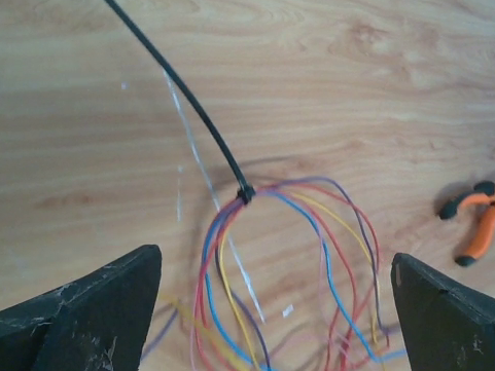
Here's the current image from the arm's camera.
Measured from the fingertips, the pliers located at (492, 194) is 0.336 meters away.
